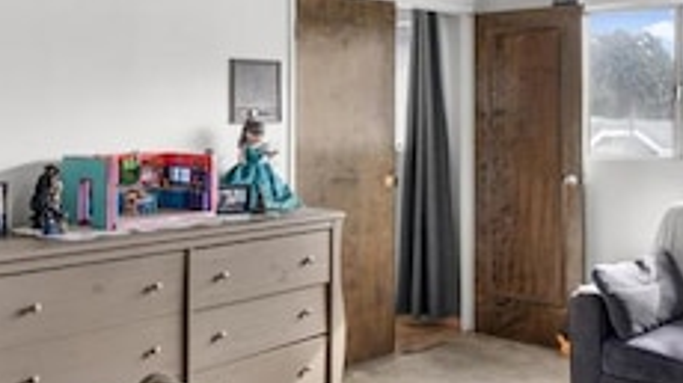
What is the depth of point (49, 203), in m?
3.24
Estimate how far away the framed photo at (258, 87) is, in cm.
431.2
